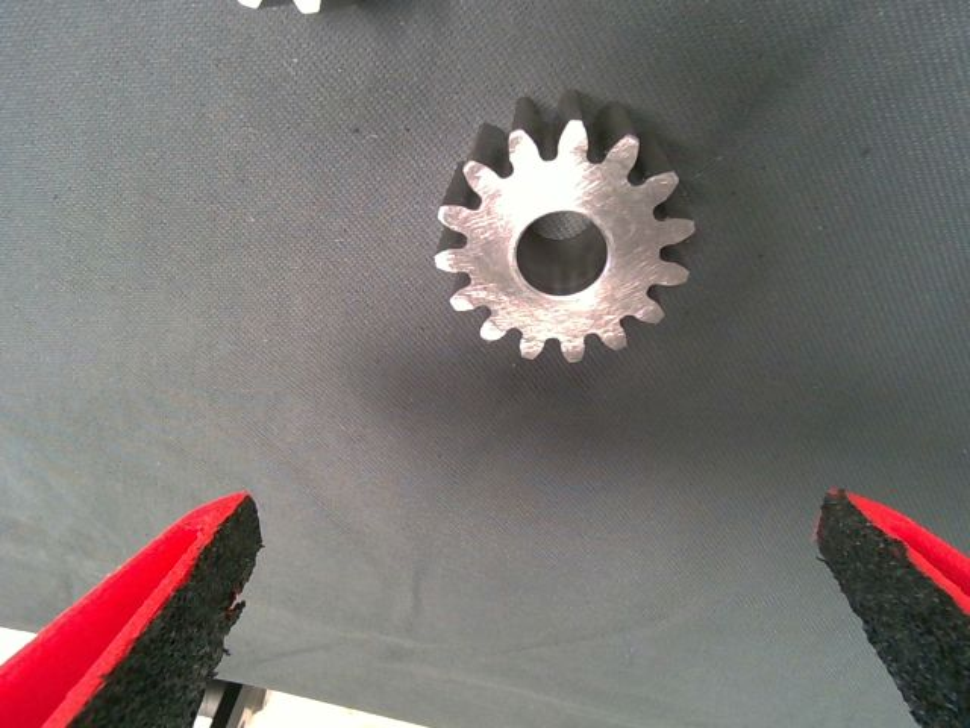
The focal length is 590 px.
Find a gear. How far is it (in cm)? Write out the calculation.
Pixel: (561, 288)
Opposite edges: (481, 162), (660, 319)
Size in the image = √((660 - 481)² + (319 - 162)²) = 238 px
Real size ≈ 4.1 cm
Depth = focal length · real size / size in the image = 590 · 4.1 / 238 = 10.2 cm
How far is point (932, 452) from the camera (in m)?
0.144
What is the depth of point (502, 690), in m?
0.224
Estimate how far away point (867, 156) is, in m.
0.107
